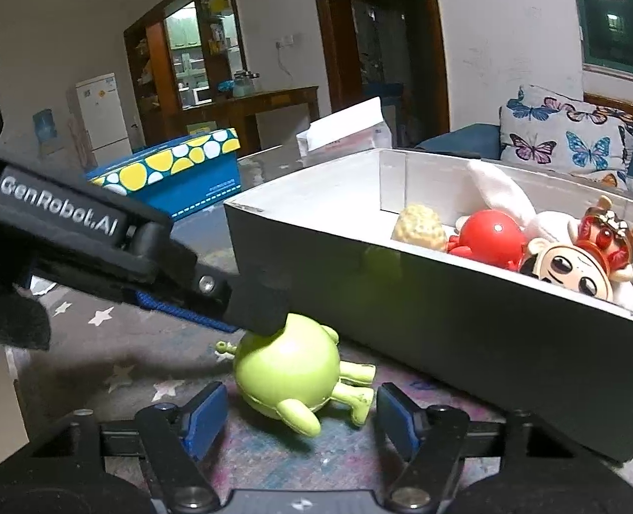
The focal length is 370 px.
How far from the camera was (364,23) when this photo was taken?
327.2cm

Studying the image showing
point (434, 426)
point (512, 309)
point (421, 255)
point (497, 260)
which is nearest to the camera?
point (434, 426)

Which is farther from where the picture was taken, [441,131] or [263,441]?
[441,131]

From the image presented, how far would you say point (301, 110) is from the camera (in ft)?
8.58

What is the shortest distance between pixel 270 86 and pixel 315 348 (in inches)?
116.22

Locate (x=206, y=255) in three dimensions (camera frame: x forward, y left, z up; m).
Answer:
(0.351, 0.107, 0.002)

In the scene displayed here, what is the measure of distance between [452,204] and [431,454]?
29.7 centimetres

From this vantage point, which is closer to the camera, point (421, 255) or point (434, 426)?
point (434, 426)

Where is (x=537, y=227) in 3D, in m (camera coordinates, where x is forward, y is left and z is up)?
(0.225, -0.153, 0.024)

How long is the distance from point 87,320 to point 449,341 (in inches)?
11.23

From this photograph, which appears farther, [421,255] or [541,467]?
[421,255]

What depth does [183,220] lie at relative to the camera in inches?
18.08

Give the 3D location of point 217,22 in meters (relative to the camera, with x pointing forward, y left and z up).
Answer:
(2.945, 0.903, 2.280)

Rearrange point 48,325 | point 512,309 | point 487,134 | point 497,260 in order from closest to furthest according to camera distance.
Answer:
point 48,325 < point 512,309 < point 497,260 < point 487,134

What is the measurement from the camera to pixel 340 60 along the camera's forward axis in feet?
7.70

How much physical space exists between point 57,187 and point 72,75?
16.225 feet

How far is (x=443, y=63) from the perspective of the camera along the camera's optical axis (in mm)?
1838

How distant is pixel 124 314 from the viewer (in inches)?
10.87

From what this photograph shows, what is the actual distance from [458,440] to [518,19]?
215.9cm

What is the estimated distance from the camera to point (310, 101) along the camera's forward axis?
2522mm

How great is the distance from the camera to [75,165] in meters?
3.71

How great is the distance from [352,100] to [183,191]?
7.838 feet

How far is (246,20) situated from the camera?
256.3 cm
